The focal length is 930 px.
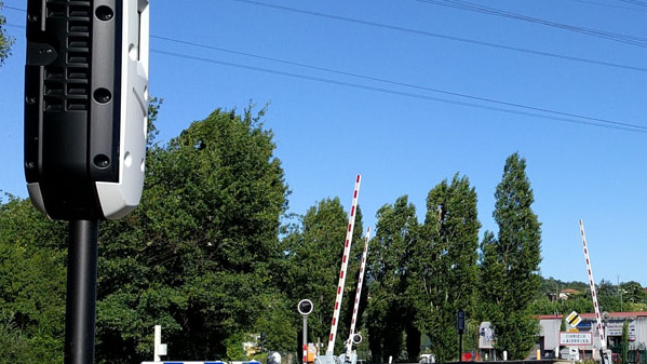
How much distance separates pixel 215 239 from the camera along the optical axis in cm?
2873

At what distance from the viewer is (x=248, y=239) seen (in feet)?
94.9

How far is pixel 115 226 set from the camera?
90.8 feet

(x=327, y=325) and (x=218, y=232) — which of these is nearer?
(x=218, y=232)

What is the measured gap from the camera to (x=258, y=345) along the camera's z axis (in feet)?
108

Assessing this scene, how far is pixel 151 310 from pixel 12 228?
20.4m

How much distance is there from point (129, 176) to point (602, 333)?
5455cm

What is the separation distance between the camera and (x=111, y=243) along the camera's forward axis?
27865 mm

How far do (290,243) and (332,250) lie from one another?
117ft

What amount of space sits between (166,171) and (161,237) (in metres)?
1.99

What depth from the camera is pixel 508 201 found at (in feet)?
242

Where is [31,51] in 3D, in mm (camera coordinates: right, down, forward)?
(-747, -335, 2411)

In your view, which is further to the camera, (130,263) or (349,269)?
(349,269)

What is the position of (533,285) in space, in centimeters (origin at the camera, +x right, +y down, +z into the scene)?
(1583, 783, 7017)

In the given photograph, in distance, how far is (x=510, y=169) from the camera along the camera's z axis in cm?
7421

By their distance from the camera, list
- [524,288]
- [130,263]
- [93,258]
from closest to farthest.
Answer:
[93,258], [130,263], [524,288]

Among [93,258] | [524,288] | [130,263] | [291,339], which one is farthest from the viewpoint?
[524,288]

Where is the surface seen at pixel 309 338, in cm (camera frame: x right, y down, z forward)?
(-95, 1069, 6392)

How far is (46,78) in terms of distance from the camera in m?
2.40

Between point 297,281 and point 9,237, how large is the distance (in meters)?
10.5

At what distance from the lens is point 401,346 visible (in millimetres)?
69465

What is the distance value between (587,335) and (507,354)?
1184 cm
